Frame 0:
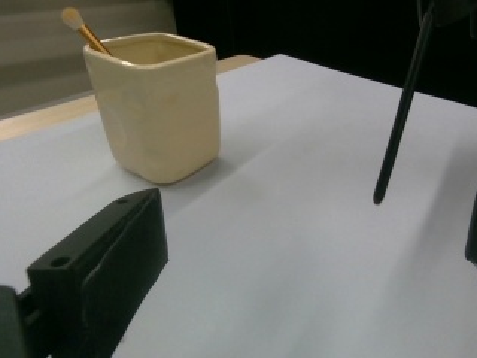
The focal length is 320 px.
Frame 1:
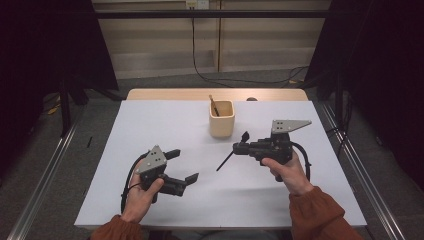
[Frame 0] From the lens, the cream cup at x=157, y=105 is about 24 centimetres away.
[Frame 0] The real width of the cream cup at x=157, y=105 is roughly 10 centimetres.
